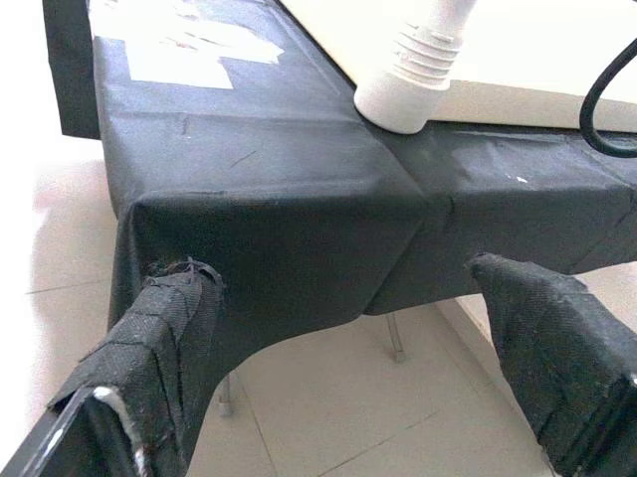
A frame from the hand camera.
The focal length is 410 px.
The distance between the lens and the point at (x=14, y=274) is 0.829m.
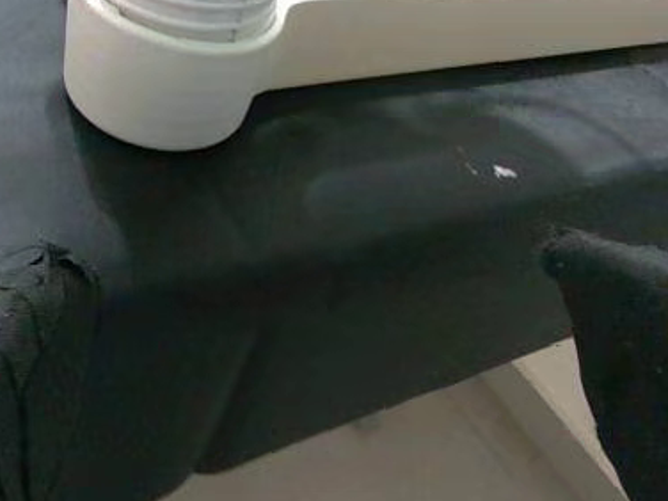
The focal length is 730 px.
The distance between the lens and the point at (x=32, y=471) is 0.076m.
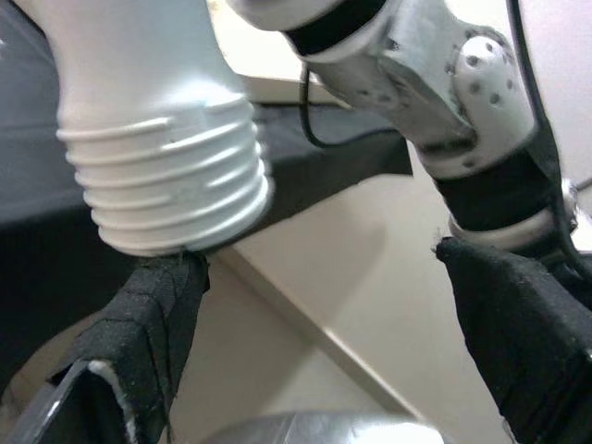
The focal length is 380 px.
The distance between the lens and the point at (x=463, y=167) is 0.199m.
